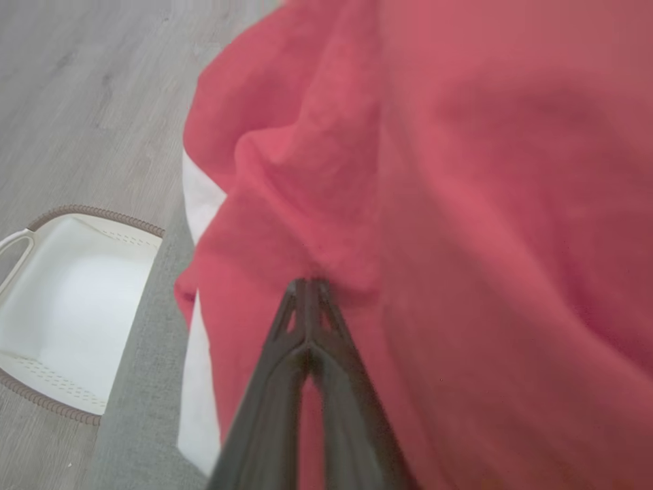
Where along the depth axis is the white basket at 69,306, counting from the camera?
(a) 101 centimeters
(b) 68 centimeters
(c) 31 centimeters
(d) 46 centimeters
d
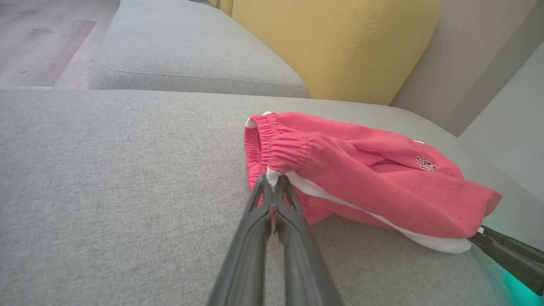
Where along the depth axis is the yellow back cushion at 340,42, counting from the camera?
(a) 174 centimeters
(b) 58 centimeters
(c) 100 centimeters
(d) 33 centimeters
b
